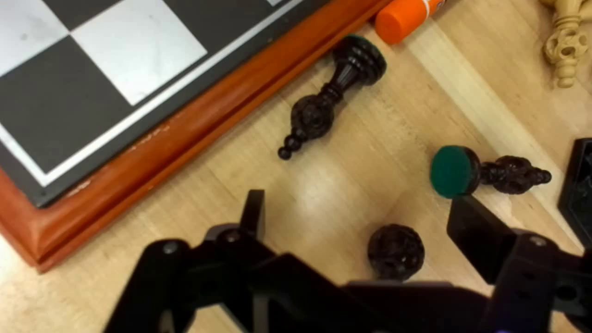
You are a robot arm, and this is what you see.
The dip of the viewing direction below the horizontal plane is 77 degrees.
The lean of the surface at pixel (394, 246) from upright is 63 degrees.
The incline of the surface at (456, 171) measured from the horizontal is 78 degrees.
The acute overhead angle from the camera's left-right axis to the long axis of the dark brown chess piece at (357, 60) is 48 degrees.
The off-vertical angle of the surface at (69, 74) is 88 degrees.
